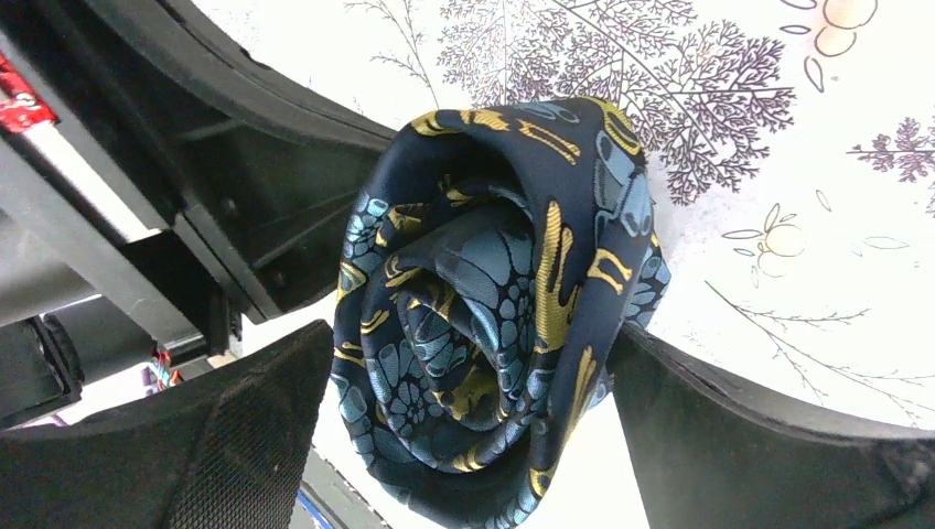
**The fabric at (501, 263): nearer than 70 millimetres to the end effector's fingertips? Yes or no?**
yes

